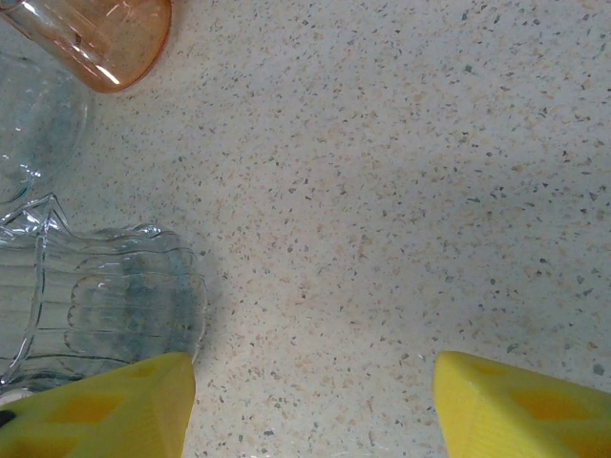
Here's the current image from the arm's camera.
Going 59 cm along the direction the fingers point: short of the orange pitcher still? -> no
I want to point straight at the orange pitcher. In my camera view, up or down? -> up
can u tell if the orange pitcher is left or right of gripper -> left
